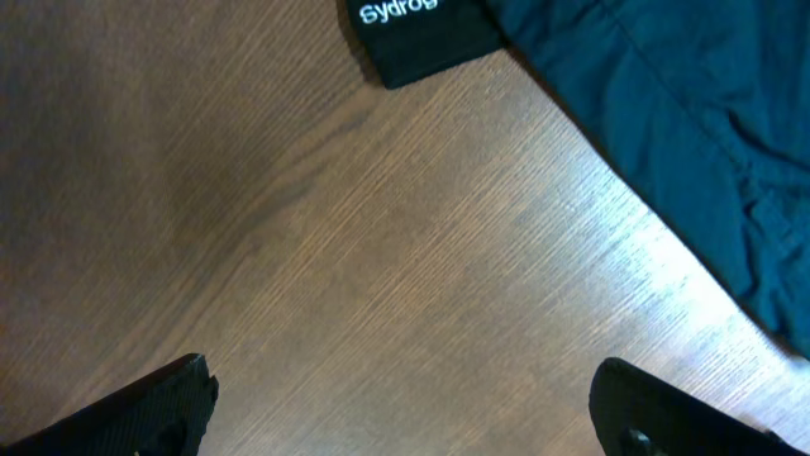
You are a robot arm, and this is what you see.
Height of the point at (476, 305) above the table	0.000 metres
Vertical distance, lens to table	0.229 metres
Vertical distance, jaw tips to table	0.144 metres
